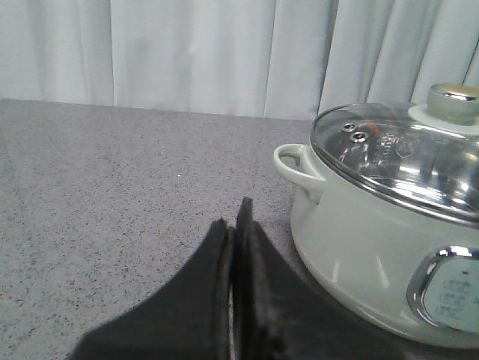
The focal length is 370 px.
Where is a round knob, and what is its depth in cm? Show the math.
Location: (453, 99)
Opposite edges: (452, 84), (452, 123)
Apparent size = 123 - 84 = 39 px
Real size ≈ 3.6 cm
Distance from the camera = focal length × real size / apparent size = 370 × 3.6 / 39 = 34.2 cm
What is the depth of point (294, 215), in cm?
38.4
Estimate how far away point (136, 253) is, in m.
0.40
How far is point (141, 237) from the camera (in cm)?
42.1
